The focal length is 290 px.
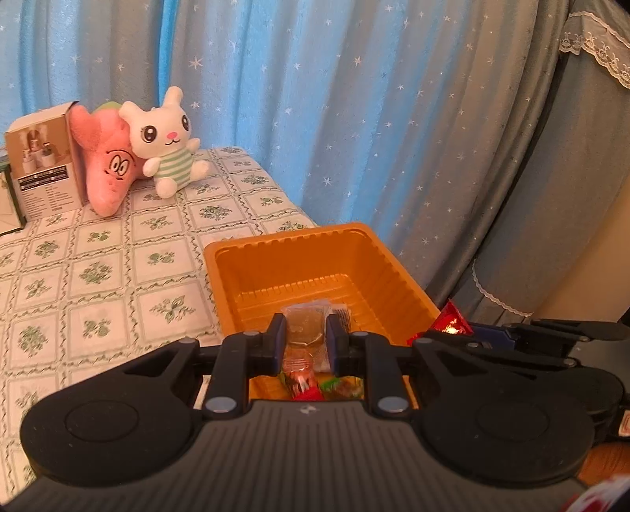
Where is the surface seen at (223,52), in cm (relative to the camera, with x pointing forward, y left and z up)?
(53.9, 19.0, 44.3)

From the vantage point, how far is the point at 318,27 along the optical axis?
59.0 cm

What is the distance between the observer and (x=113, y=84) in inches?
19.07

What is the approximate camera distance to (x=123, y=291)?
0.32 m

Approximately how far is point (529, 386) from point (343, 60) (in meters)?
0.80

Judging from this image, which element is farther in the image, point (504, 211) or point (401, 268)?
point (504, 211)

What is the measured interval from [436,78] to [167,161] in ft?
2.62

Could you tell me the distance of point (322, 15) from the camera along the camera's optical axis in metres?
0.57

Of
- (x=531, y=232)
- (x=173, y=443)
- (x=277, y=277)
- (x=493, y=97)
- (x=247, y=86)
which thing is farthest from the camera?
(x=531, y=232)

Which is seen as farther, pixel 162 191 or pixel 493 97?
pixel 493 97

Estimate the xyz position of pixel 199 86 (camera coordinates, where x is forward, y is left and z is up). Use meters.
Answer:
(0.574, 0.250, 0.376)

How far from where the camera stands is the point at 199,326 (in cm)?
30.9

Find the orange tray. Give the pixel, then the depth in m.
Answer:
(276,252), 0.351 m

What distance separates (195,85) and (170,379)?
686mm

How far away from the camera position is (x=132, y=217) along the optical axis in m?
0.43

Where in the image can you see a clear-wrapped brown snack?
(304, 332)

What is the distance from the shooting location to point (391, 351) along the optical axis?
88 mm

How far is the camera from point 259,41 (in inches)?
22.97

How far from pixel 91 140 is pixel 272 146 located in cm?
50.3
